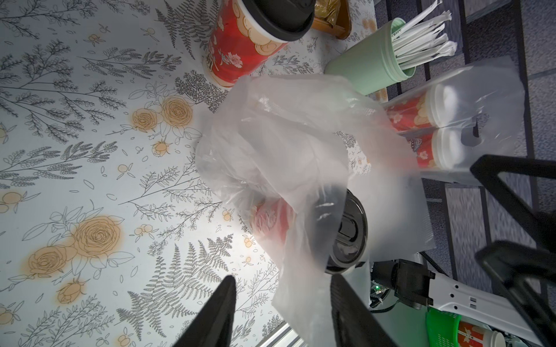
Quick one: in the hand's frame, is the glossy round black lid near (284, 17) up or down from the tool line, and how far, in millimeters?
up by 126

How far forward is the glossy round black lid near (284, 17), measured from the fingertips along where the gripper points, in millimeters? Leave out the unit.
153

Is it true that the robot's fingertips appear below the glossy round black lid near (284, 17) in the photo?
yes

